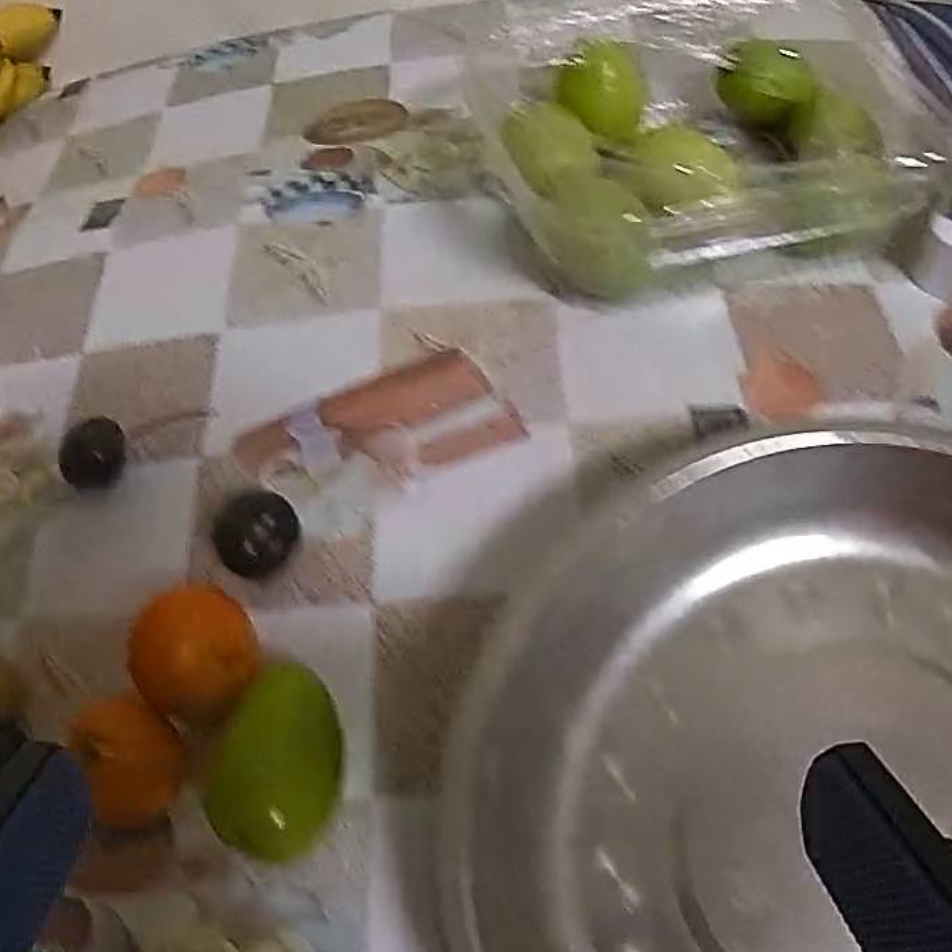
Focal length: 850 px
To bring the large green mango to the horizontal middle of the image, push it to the right.
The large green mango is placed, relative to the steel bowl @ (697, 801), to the left in this shot.
